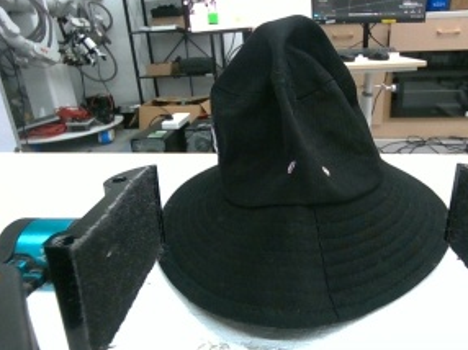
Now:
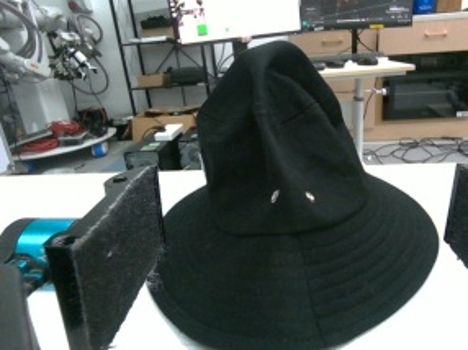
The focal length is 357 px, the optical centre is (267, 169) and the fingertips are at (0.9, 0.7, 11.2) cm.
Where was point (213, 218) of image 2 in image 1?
[225, 193]
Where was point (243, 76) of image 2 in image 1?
[259, 49]
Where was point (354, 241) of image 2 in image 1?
[368, 218]
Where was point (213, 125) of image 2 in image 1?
[227, 98]
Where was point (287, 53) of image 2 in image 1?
[305, 27]
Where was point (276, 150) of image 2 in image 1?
[293, 121]
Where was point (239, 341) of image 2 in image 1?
[251, 310]
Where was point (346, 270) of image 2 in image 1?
[360, 247]
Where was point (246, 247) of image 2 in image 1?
[259, 219]
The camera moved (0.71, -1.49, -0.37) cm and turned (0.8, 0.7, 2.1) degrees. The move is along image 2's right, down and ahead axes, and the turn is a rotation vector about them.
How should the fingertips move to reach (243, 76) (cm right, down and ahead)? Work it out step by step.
Same point in image 1: (259, 49)
Lens distortion: small
Corrected for the turn = (259, 49) rotated by (-0.8, -0.7, -2.1) degrees = (250, 55)
Parallax in y = 55 - 76 = -21 px
Pixels from centre = 55 - 169 = -114 px
Depth = (focal length × move down - pixels from centre × move ahead) / parallax = (357 × (-1.49) - (-114) × (-0.37)) / (-21) = (-531.93 - 42.18) / (-21) = -574.11 / (-21) = 27.3 cm
Right of the camera = (x - centre x) × depth / focal length = (243 - 267) × 27.3 / 357 = -1.8 cm
Down from the camera = (y - centre y) × depth / focal length = (76 - 169) × 27.3 / 357 = -7.1 cm
From the fingertips = (right, down, depth) - fingertips = (-1.8, -7.1, 27.3) - (0.9, 0.7, 11.2) = (-2.7, -7.8, 16.1) cm
Would closing now pinch that exact spot? no
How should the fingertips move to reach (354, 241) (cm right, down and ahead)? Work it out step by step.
Same point in image 1: (368, 218)
Lens distortion: small
Corrected for the turn = (368, 218) rotated by (-0.8, -0.7, -2.1) degrees = (365, 219)
Parallax in y = 219 - 241 = -22 px
Pixels from centre = 219 - 169 = 50 px
Depth = (focal length × move down - pixels from centre × move ahead) / parallax = (357 × (-1.49) - 50 × (-0.37)) / (-22) = (-531.93 - (-18.5)) / (-22) = -513.43 / (-22) = 23.3 cm
Right of the camera = (x - centre x) × depth / focal length = (354 - 267) × 23.3 / 357 = 5.7 cm
Down from the camera = (y - centre y) × depth / focal length = (241 - 169) × 23.3 / 357 = 4.7 cm
From the fingertips = (right, down, depth) - fingertips = (5.7, 4.7, 23.3) - (0.9, 0.7, 11.2) = (4.8, 4.0, 12.1) cm
Would closing now pinch that exact spot? no
